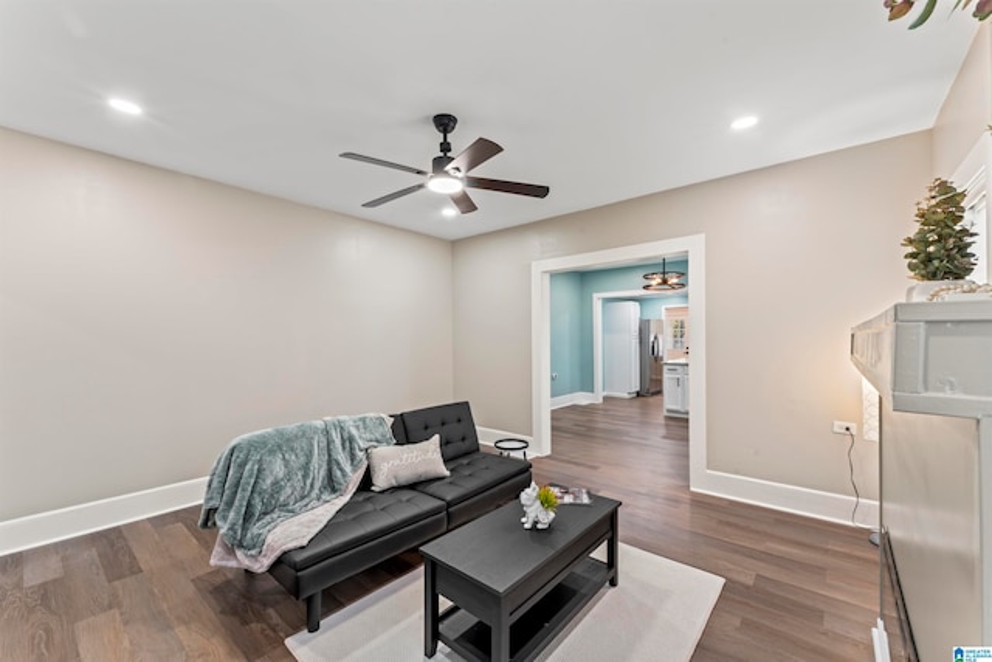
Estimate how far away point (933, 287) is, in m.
1.336
